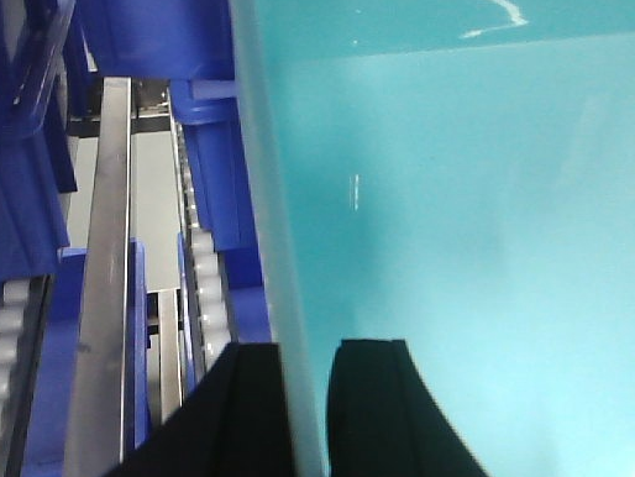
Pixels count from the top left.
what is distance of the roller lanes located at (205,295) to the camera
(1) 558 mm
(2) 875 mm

(1)

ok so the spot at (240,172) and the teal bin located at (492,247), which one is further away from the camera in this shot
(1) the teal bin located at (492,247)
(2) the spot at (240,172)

(2)

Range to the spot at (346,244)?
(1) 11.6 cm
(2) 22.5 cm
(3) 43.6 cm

(2)

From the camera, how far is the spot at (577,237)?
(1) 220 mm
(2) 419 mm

(1)

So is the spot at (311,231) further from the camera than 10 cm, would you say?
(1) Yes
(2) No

(1)

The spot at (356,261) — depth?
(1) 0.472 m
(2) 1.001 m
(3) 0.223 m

(3)

